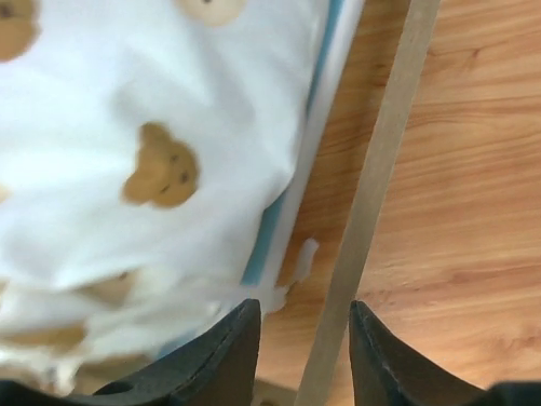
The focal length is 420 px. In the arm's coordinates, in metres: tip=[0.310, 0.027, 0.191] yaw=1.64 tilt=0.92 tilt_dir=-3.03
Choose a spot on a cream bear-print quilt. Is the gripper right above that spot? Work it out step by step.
Cream bear-print quilt: at (141, 121)
Where the gripper would land: (327, 294)
Gap right in the picture ≈ -0.067 m
Gap up in the picture ≈ 0.076 m
Picture right, in the arm's axes = (cos(yaw), sin(yaw)) = (cos(1.64), sin(1.64)) = (-0.069, 0.998)
Picture up, in the arm's axes = (-sin(yaw), cos(yaw)) = (-0.998, -0.069)
Move = gap right × picture right + gap up × picture up = -0.067 × (-0.069, 0.998) + 0.076 × (-0.998, -0.069) = (-0.071, -0.072) m
New position = tip + move = (0.310, 0.027) + (-0.071, -0.072) = (0.239, -0.045) m
Length of the move = √((-0.071)² + (-0.072)²) = 0.101 m
Lined up (within 0.02 m)? 0.101 ≥ 0.02, so no
